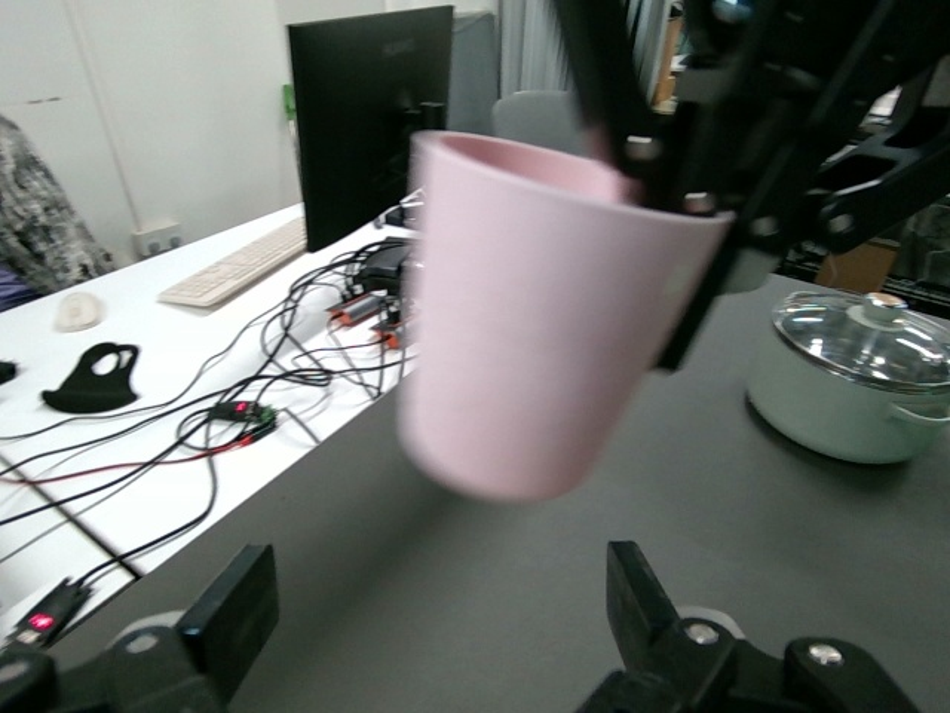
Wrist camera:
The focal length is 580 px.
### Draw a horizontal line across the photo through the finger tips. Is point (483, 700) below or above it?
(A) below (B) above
A

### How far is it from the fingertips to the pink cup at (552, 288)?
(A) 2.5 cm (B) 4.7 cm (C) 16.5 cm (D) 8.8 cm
D

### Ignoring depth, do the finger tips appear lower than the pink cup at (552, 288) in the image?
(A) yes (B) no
A

